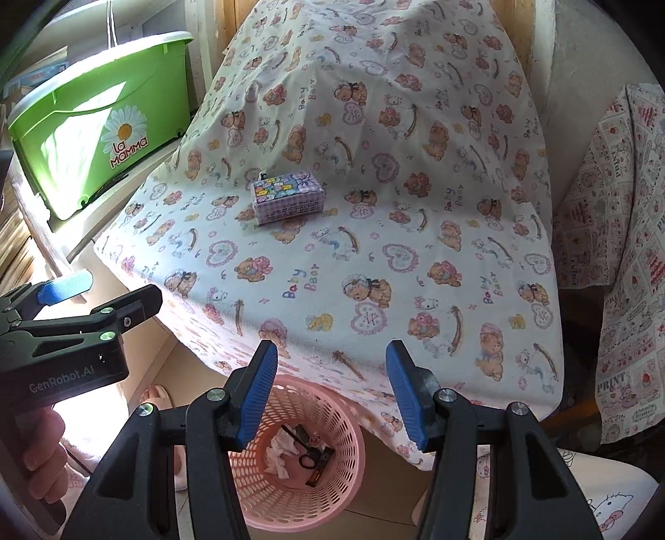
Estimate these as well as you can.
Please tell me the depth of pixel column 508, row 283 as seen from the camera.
~20.3 centimetres.
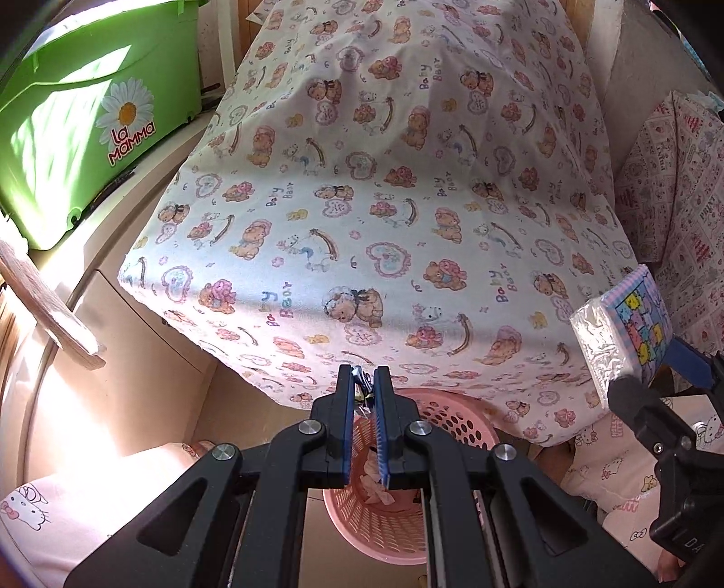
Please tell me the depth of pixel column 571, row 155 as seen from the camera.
~25.1 centimetres.
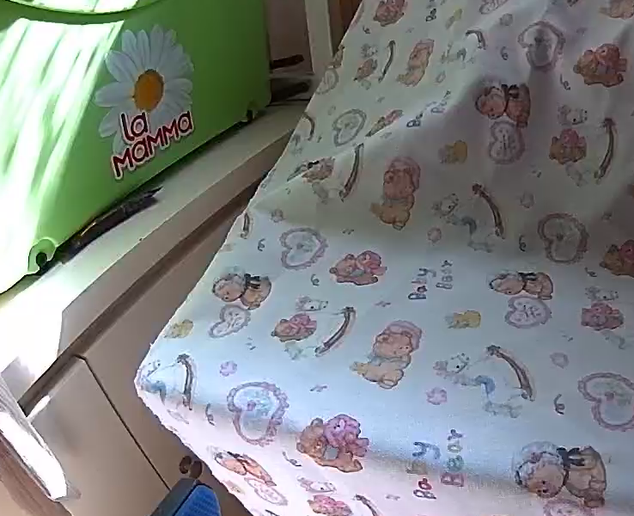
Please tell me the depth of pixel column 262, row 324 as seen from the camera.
~29.9 centimetres.
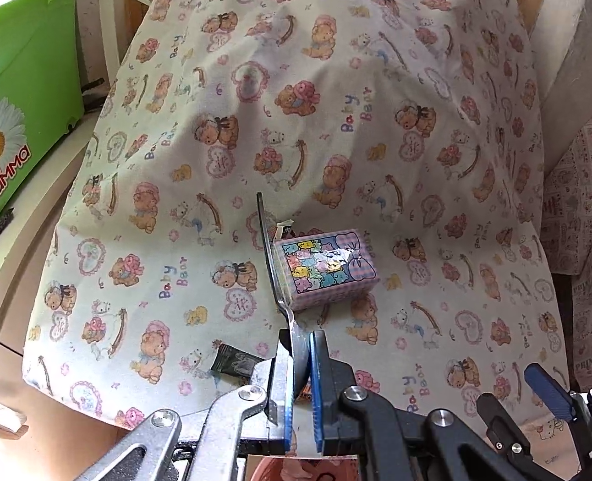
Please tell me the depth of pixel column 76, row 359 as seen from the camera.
~15.9 centimetres.
